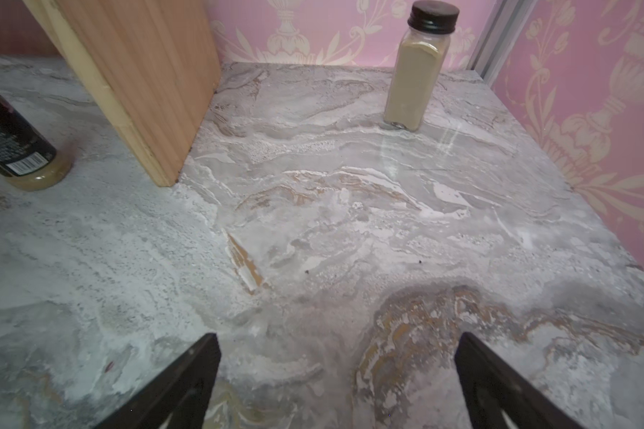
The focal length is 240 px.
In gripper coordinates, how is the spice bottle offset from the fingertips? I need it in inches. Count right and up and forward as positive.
(+3.0, +3.7, +8.1)
